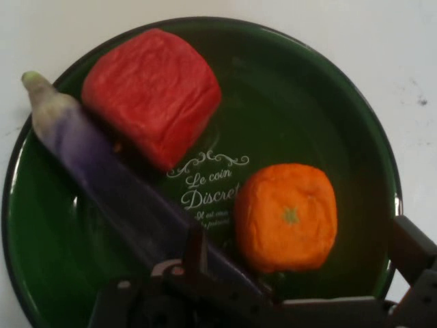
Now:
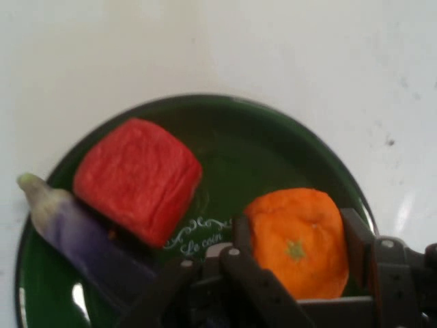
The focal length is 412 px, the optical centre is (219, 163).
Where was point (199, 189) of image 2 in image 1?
[213, 123]
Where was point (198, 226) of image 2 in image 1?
[207, 159]
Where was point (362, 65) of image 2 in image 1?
[404, 17]
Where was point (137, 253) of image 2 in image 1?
[142, 173]
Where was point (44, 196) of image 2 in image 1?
[49, 98]
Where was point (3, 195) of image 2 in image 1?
[3, 100]
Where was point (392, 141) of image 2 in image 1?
[425, 101]
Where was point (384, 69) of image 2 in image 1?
[426, 25]
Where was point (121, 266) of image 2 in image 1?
[123, 182]
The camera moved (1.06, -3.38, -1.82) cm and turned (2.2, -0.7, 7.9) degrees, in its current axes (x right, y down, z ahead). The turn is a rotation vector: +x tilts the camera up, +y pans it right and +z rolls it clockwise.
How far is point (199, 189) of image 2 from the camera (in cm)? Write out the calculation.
Match in image 1: (213, 123)
Lens distortion: small
Without the rotation = (213, 123) rotated by (-2.2, 0.7, -7.9) degrees = (214, 140)
Disparity in y = 140 - 189 = -49 px
Pixels from centre = 140 - 163 = -23 px
Depth = (focal length · move down - pixels from centre · move ahead) / disparity = (412 · (-3.38) - (-23) · (-1.82)) / (-49) = (-1392.56 - 41.86) / (-49) = -1434.42 / (-49) = 29.3 cm
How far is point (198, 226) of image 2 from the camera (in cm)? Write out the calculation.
Match in image 1: (207, 159)
Lens distortion: small
Without the rotation = (207, 159) rotated by (-2.2, 0.7, -7.9) degrees = (213, 176)
Disparity in y = 176 - 226 = -50 px
Pixels from centre = 176 - 163 = 13 px
Depth = (focal length · move down - pixels from centre · move ahead) / disparity = (412 · (-3.38) - 13 · (-1.82)) / (-50) = (-1392.56 - (-23.66)) / (-50) = -1368.9 / (-50) = 27.4 cm
